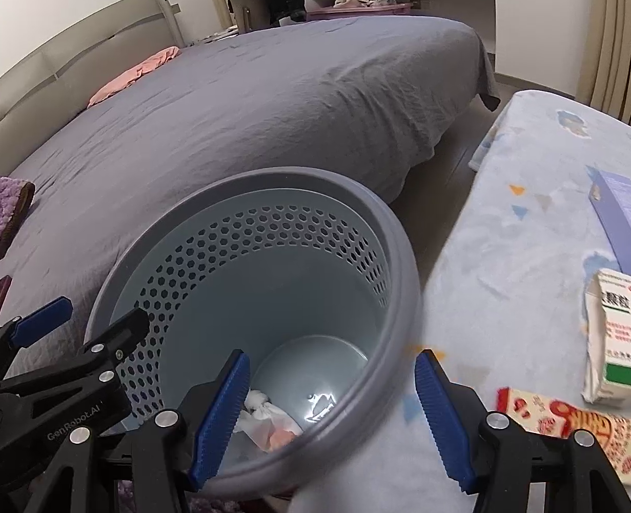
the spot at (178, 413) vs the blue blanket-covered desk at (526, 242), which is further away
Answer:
the blue blanket-covered desk at (526, 242)
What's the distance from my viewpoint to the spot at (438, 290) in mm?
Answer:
185 mm
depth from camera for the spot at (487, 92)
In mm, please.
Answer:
856 mm
